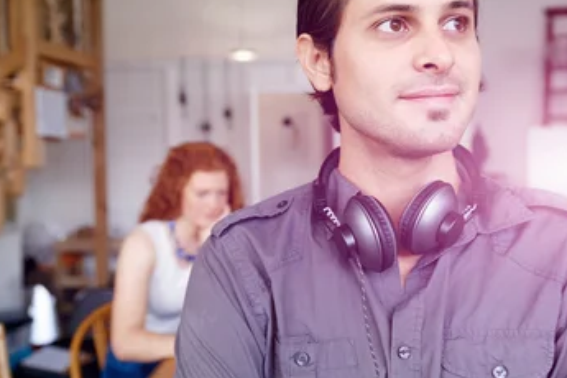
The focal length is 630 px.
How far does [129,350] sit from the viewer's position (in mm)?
1745

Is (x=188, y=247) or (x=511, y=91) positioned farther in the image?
(x=511, y=91)

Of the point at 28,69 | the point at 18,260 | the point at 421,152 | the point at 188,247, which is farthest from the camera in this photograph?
the point at 18,260

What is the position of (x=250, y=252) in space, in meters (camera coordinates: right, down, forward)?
(-0.04, 0.08, 0.80)

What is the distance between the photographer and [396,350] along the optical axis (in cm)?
74

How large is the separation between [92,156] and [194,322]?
4.15 meters

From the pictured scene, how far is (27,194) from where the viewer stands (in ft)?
15.4

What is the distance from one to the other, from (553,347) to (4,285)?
3788 millimetres

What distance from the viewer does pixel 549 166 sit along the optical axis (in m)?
3.24

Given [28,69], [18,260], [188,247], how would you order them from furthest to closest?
1. [18,260]
2. [28,69]
3. [188,247]

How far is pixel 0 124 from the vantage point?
10.1 ft

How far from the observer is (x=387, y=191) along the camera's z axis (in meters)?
0.77

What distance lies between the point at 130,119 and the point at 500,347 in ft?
14.5

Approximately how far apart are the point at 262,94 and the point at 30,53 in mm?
1569

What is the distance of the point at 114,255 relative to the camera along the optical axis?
4.62m

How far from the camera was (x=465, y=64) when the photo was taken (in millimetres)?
659

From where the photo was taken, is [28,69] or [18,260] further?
[18,260]

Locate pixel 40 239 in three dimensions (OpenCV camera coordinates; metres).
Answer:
(-1.76, 0.36, 4.65)

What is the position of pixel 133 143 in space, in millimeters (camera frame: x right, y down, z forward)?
(-1135, -347, 4827)

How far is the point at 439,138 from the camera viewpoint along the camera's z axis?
0.66 metres

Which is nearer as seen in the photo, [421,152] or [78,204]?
[421,152]

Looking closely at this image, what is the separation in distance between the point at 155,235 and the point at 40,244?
3.10 m

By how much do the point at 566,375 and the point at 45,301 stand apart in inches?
149
